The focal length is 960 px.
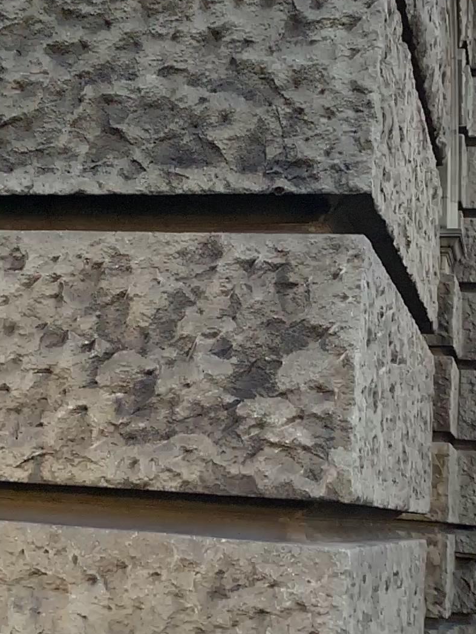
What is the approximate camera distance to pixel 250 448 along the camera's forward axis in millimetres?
1549

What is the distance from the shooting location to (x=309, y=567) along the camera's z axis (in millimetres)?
1472

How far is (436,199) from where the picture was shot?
1715 millimetres

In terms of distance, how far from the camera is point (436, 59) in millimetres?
1682

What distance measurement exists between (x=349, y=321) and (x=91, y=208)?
547mm

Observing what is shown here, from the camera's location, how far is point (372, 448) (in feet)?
5.77

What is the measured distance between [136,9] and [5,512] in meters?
0.94

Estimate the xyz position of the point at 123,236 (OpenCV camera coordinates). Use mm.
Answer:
(-202, -143, 1709)

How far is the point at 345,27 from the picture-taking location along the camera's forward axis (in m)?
1.67

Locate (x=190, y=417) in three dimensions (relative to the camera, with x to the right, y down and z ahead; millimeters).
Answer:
(-76, 163, 1593)

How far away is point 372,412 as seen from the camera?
174 cm

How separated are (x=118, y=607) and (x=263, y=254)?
61cm

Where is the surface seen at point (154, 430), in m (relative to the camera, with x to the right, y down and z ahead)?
(-0.14, 0.19, 1.61)

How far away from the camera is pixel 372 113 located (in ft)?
5.45

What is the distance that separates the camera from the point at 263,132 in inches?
65.8
